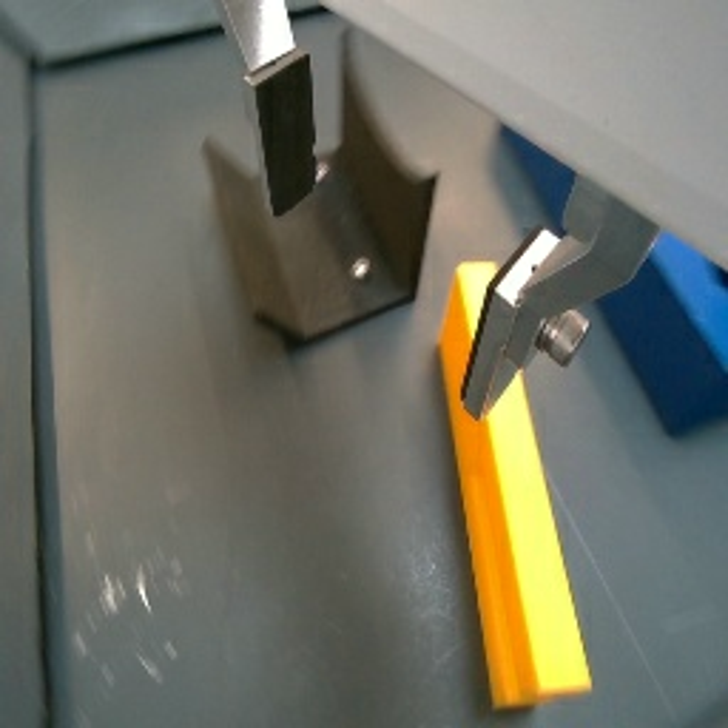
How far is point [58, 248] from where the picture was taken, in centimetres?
Approximately 29.5 centimetres.
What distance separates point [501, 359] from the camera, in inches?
Maybe 5.1 inches.
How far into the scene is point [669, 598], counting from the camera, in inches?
I'd estimate 8.5 inches.
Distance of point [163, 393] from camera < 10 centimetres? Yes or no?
no
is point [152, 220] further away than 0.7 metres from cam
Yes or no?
no
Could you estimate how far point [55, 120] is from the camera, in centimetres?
Point [55, 120] sits about 35.2 centimetres away.
